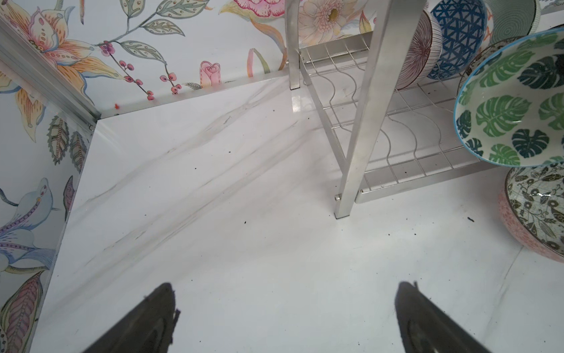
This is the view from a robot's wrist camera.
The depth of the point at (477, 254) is 28 cm.
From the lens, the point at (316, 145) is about 38 cm away.
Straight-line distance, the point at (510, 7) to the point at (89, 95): 78 cm.
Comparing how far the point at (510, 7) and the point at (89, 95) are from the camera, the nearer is the point at (510, 7).
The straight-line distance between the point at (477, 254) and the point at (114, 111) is 70 cm.
